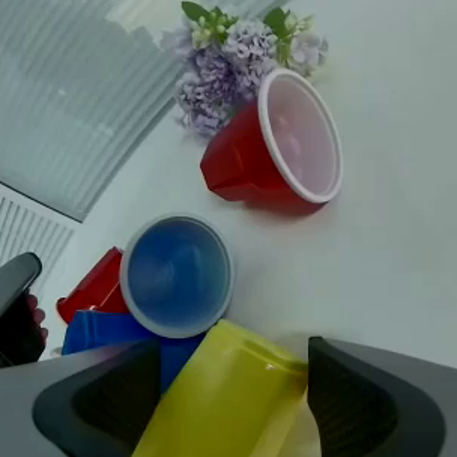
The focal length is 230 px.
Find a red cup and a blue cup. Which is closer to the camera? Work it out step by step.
Red cup: at (277, 157), depth ≈ 9.6 cm
Blue cup: at (176, 274), depth ≈ 15.0 cm
Comparison: 9.6 < 15.0
Closer to the camera: red cup
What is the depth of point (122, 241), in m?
0.311
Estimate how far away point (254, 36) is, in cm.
14.7
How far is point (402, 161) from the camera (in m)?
0.114
